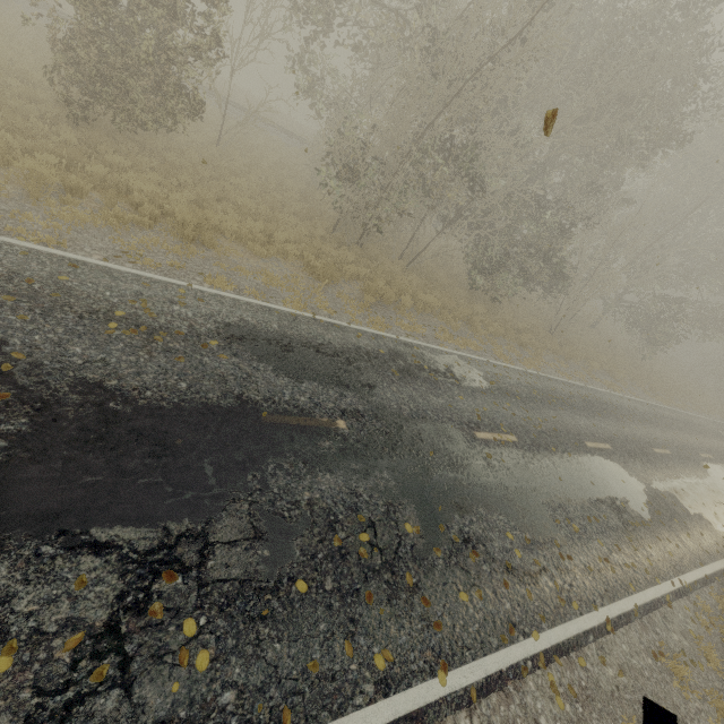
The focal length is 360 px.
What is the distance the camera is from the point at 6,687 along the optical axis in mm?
2621

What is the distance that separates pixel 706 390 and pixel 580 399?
3097 centimetres

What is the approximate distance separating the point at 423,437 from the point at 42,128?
12.8 metres

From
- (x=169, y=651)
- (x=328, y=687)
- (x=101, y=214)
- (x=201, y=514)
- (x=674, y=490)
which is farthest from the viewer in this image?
(x=674, y=490)

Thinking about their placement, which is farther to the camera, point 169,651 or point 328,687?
point 328,687

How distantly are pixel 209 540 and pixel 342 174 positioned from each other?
1318 centimetres

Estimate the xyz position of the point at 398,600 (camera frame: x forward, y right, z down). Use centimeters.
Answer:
(452, 46, 297)

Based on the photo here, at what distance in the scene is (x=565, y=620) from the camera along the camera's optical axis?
5.59m

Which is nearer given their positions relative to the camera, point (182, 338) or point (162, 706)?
point (162, 706)

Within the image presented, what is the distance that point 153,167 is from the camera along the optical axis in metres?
11.9

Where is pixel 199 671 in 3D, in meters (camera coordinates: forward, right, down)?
(3.17, -1.42, 2.71)

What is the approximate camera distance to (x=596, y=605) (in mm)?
6125

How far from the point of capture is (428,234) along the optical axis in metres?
26.2

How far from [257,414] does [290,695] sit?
3.33 m

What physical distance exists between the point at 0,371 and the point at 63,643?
3.11 metres

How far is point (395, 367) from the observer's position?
29.3 feet

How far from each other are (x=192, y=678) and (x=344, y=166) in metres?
14.8

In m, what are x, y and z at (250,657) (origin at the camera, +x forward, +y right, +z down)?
(3.41, -1.05, 2.79)

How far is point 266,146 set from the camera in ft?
73.4

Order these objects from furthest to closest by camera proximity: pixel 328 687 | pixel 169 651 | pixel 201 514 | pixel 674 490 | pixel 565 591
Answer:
pixel 674 490, pixel 565 591, pixel 201 514, pixel 328 687, pixel 169 651

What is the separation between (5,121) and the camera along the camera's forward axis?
898 cm

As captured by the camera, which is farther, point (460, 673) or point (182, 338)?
point (182, 338)

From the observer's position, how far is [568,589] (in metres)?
6.09
